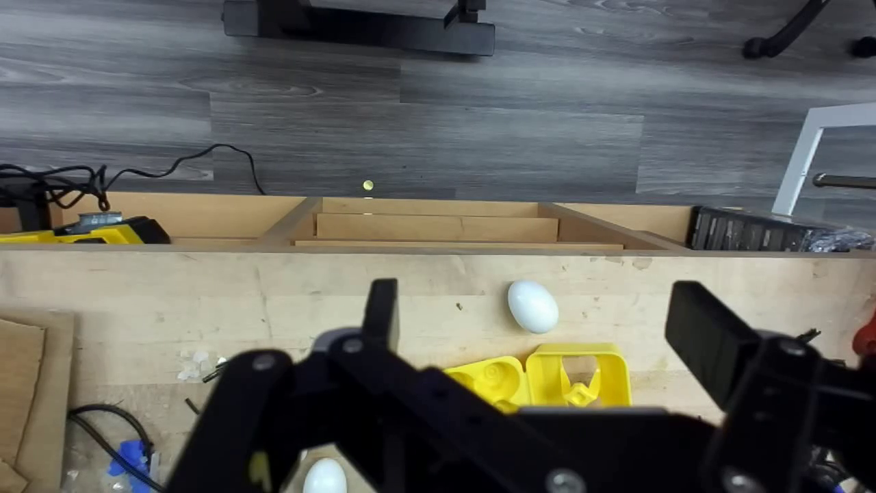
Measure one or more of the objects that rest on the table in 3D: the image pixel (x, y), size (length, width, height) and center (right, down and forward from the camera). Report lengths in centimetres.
1. white egg: [532, 307]; [5.0, 4.8, 3.9]; [9.8, 6.2, 53.5] cm

